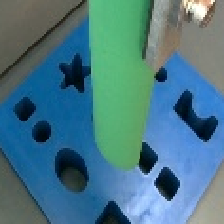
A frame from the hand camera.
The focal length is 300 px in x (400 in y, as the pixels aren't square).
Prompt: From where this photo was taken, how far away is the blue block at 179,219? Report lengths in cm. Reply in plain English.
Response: Looking through the camera, the blue block at 179,219 is about 32.4 centimeters away.

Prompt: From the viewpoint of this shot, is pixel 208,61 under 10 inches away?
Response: No

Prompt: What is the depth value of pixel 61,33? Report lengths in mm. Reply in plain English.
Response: The estimated depth of pixel 61,33 from the camera is 466 millimeters.

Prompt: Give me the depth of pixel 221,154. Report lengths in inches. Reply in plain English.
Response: The distance from the camera to pixel 221,154 is 13.8 inches.

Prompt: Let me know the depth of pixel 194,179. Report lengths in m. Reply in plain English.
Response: In camera coordinates, pixel 194,179 has a depth of 0.340 meters.

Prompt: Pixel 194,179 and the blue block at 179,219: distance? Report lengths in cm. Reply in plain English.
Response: Straight-line distance, pixel 194,179 to the blue block at 179,219: 3.9 centimeters.

